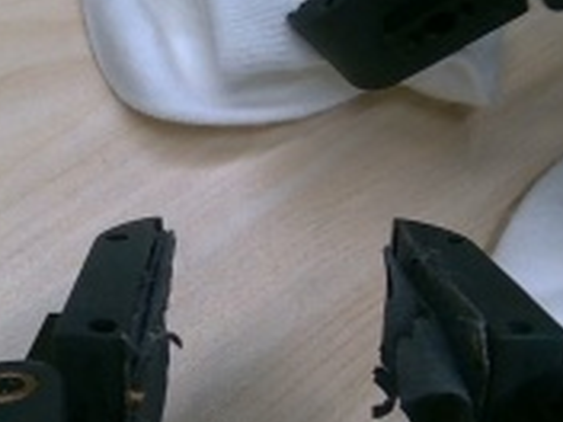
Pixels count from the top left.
The scene depth at the small sock at pixel (196, 17) is 0.15 metres.
Relative to the camera, the surface at (276, 321) sits at a depth of 0.13 metres.
Measured from the camera, the surface at (113, 62) sits behind the surface at (545, 391) by 0.08 metres.
In this image, the depth of the surface at (33, 190) is roughly 0.14 metres.
Along the camera's viewing axis, the surface at (475, 330) is 0.07 metres out.
The range from the camera to the surface at (305, 4) is 0.15 metres.
